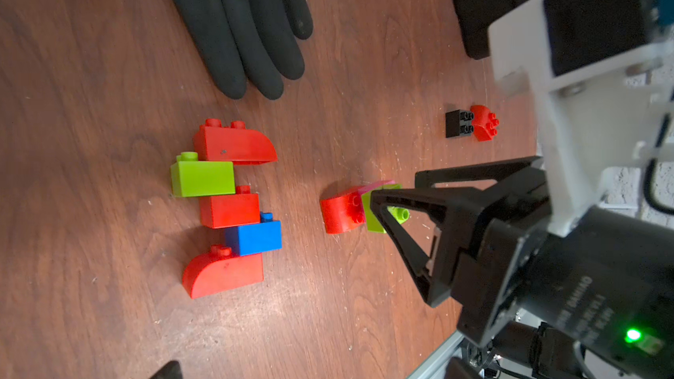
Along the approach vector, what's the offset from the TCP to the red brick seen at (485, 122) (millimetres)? Something like 357 millimetres.
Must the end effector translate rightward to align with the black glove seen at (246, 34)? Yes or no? no
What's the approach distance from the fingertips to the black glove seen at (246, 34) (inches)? That'd be 6 inches.
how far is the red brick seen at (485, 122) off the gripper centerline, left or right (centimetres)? Around 26 centimetres right.
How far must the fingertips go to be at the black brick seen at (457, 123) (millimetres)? I'd put it at 365 millimetres.
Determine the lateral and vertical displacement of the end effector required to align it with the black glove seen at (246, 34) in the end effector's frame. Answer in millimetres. Move 47 millimetres left and 109 millimetres up.
